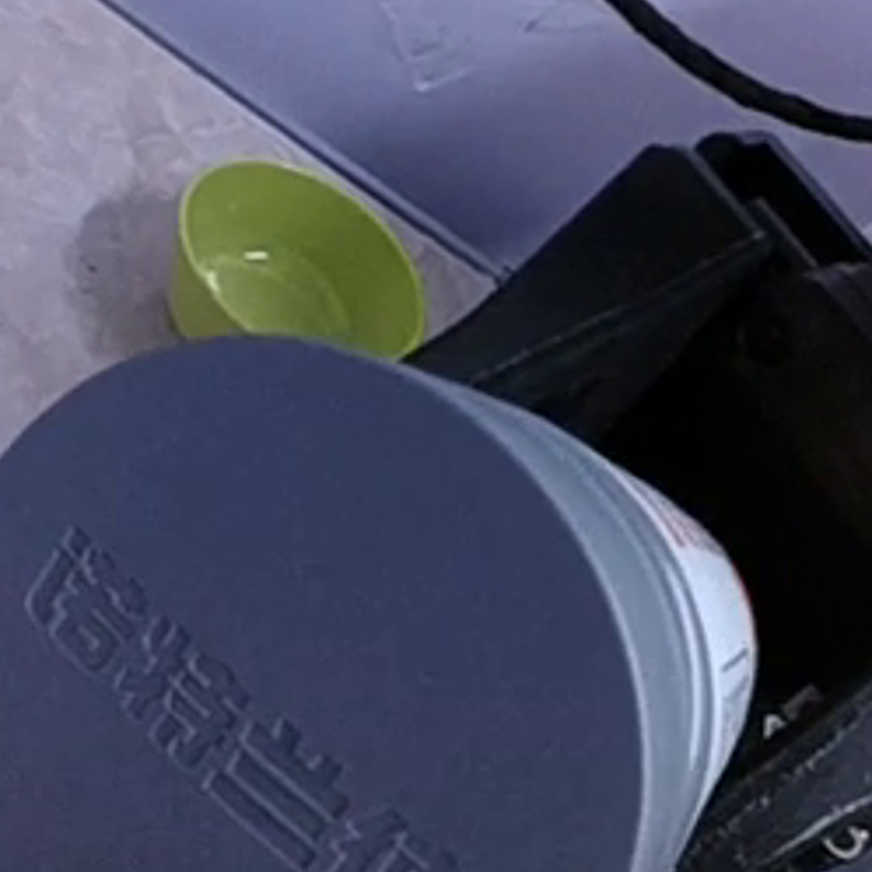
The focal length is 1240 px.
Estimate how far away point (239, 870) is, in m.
0.065
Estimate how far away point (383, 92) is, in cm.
70.1
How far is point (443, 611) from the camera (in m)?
0.066
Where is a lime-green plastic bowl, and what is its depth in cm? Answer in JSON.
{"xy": [281, 253], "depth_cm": 52.3}
